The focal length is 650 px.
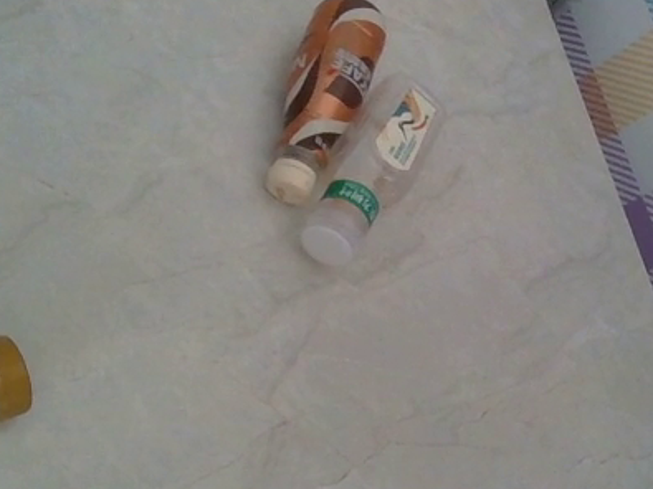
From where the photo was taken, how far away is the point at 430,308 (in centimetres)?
50.7

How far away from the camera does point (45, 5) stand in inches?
17.02

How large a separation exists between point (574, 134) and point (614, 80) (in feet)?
0.47

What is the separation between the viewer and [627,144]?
782 millimetres

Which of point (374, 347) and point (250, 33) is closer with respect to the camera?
point (374, 347)

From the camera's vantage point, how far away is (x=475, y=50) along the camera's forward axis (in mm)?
666

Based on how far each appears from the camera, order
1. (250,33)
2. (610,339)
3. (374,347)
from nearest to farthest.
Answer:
1. (374,347)
2. (250,33)
3. (610,339)

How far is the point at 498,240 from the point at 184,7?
1.048 feet

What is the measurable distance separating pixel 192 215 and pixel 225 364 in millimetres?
99

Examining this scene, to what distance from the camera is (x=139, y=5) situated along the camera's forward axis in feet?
1.54

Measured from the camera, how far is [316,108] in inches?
18.24

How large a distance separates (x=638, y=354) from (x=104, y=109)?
536mm

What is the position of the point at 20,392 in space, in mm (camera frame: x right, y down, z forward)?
(-141, 69, 303)

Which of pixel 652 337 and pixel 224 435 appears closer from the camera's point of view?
pixel 224 435

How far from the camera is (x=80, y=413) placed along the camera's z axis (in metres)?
0.35

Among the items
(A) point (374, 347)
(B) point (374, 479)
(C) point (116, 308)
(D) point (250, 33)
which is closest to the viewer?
(C) point (116, 308)

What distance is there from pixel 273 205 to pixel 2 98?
0.18 m

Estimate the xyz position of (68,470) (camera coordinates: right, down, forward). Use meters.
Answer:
(-0.133, 0.117, 0.335)

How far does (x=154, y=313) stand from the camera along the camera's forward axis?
0.39 meters

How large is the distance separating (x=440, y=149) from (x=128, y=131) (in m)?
0.28

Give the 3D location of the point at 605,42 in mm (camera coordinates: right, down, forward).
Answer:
(346, -250, 800)

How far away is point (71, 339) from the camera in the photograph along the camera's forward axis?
1.185 feet

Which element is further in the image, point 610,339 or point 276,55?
point 610,339
